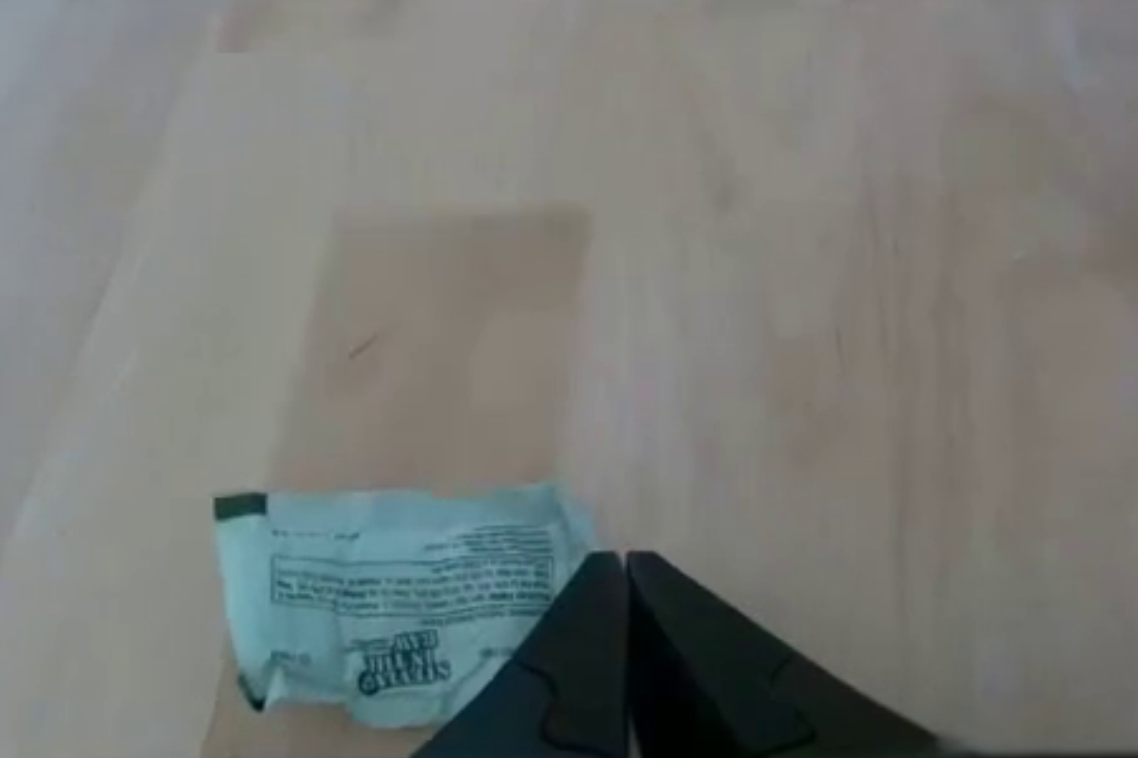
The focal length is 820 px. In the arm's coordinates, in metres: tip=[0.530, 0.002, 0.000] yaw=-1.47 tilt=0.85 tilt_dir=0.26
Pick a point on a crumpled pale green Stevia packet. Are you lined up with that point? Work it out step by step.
Crumpled pale green Stevia packet: at (398, 602)
Where the gripper would land if lowered vertically: (616, 579)
Gap right in the image ~ -0.027 m
Gap up in the image ~ -0.004 m
Image right, in the arm's axes = (cos(yaw), sin(yaw)) = (cos(-1.47), sin(-1.47)) = (0.101, -0.995)
Image up, in the arm's axes = (-sin(yaw), cos(yaw)) = (0.995, 0.101)
Move = gap right * image right + gap up * image up = -0.027 * (0.101, -0.995) + (-0.004) * (0.995, 0.101) = (-0.007, 0.026) m
New position = tip + move = (0.530, 0.002) + (-0.007, 0.026) = (0.523, 0.028) m
Length of the move = sqrt((-0.007)**2 + 0.026**2) = 0.027 m
Lined up (within 0.02 m)? 0.027 >= 0.02, so no
